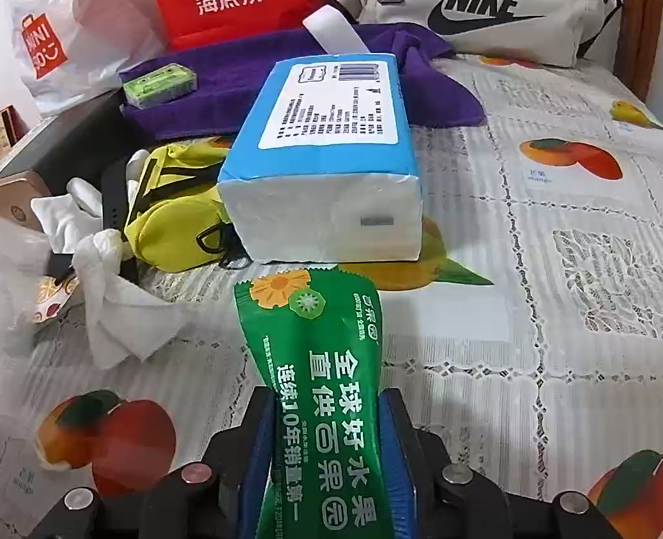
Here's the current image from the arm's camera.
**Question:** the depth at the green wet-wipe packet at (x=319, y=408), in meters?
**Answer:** 0.113 m, roughly.

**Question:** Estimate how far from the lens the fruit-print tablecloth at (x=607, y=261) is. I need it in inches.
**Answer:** 7.1 in, roughly.

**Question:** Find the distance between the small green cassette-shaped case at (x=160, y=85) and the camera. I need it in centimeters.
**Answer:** Estimated at 36.7 cm.

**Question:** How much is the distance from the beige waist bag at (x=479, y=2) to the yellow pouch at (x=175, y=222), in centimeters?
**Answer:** They're about 42.1 cm apart.

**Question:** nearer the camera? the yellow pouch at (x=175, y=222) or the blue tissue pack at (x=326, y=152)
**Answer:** The blue tissue pack is in front.

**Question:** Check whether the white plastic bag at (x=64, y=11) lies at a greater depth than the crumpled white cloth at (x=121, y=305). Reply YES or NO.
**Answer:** YES

